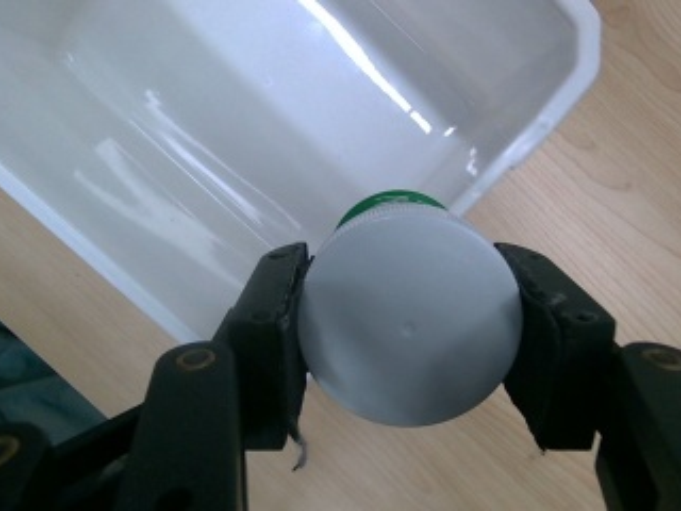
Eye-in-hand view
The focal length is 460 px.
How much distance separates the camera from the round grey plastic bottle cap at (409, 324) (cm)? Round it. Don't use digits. Eight centimetres
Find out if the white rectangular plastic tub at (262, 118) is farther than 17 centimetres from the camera Yes
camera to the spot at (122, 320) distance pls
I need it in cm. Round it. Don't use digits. Thirty-one centimetres
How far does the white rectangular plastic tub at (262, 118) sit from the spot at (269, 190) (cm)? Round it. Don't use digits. Four centimetres
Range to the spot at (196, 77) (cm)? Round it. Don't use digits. Twenty-eight centimetres
